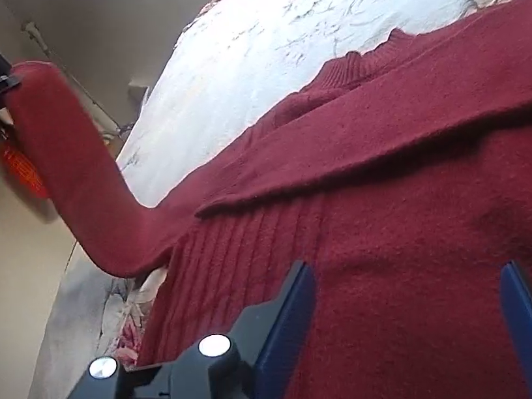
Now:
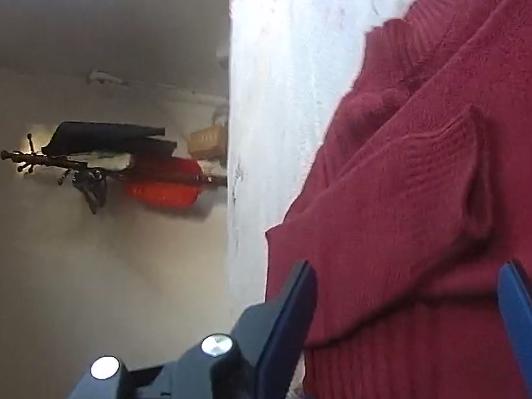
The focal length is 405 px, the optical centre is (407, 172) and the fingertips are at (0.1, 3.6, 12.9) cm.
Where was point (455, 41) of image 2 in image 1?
[396, 64]
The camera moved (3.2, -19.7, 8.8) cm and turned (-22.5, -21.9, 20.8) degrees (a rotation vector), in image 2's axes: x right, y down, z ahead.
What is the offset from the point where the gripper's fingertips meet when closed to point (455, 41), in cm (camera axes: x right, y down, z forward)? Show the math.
Match in image 1: (396, 64)
Lens distortion: small
Without the rotation = (396, 64) rotated by (22.5, 21.9, -20.8) degrees = (486, -165)
Parallax in y = -165 - 41 = -206 px
Pixels from centre = -165 - 172 = -337 px
Depth = (focal length × move down - pixels from centre × move ahead) / parallax = (405 × (-19.7) - (-337) × 8.8) / (-206) = (-7978.5 - (-2965.6)) / (-206) = -5012.9 / (-206) = 24.3 cm
Right of the camera ≈ 3.0 cm
Down from the camera ≈ -8.2 cm
Offset = (right, down, depth) - fingertips = (3.0, -8.2, 24.3) - (0.1, 3.6, 12.9) = (2.9, -11.8, 11.4) cm
Is that point where the fingertips would close? no
